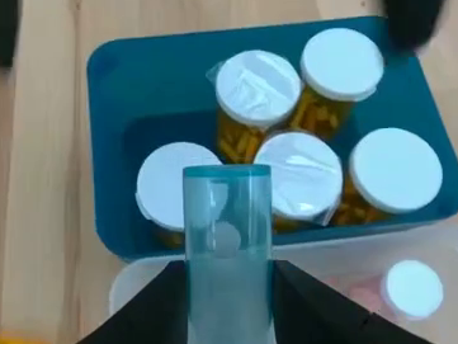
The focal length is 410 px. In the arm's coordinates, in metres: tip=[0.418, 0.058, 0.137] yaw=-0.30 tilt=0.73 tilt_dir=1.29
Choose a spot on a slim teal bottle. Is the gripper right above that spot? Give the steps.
Slim teal bottle: pixel (226, 230)
Where the gripper would land: (226, 275)
Offset right in the picture ≈ -0.001 m
Offset up in the picture ≈ 0.007 m
Picture right, in the arm's axes = (cos(yaw), sin(yaw)) = (cos(-0.30), sin(-0.30)) = (0.955, -0.296)
Picture up, in the arm's axes = (-sin(yaw), cos(yaw)) = (0.296, 0.955)
Move = offset right × picture right + offset up × picture up = -0.001 × (0.955, -0.296) + 0.007 × (0.296, 0.955) = (0.001, 0.007) m
Target = tip + move = (0.418, 0.058) + (0.001, 0.007) = (0.419, 0.065) m
Distance to move = √(0.001² + 0.007²) = 0.007 m
Lined up (within 0.02 m)? 0.007 < 0.02, so yes
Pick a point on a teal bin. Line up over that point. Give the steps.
Teal bin: pixel (107, 78)
Where the gripper would land: (226, 275)
Offset right in the picture ≈ -0.059 m
Offset up in the picture ≈ 0.133 m
Picture right, in the arm's axes = (cos(yaw), sin(yaw)) = (cos(-0.30), sin(-0.30)) = (0.955, -0.296)
Picture up, in the arm's axes = (-sin(yaw), cos(yaw)) = (0.296, 0.955)
Move = offset right × picture right + offset up × picture up = -0.059 × (0.955, -0.296) + 0.133 × (0.296, 0.955) = (-0.017, 0.144) m
Target = tip + move = (0.418, 0.058) + (-0.017, 0.144) = (0.401, 0.202) m
Distance to move = √((-0.017)² + 0.144²) = 0.145 m
Already lined up (within 0.02 m)? 0.145 ≥ 0.02, so no
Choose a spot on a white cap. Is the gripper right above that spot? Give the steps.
White cap: pixel (410, 288)
Where the gripper would land: (226, 275)
Offset right in the picture ≈ 0.091 m
Offset up in the picture ≈ 0.011 m (measured in the arm's xy plane; from this camera angle, the point appears below the landing spot)
Picture right, in the arm's axes = (cos(yaw), sin(yaw)) = (cos(-0.30), sin(-0.30)) = (0.955, -0.296)
Picture up, in the arm's axes = (-sin(yaw), cos(yaw)) = (0.296, 0.955)
Move = offset right × picture right + offset up × picture up = 0.091 × (0.955, -0.296) + 0.011 × (0.296, 0.955) = (0.090, -0.016) m
Target = tip + move = (0.418, 0.058) + (0.090, -0.016) = (0.508, 0.042) m
Distance to move = √(0.090² + (-0.016)²) = 0.091 m
Lined up (within 0.02 m)? 0.091 ≥ 0.02, so no
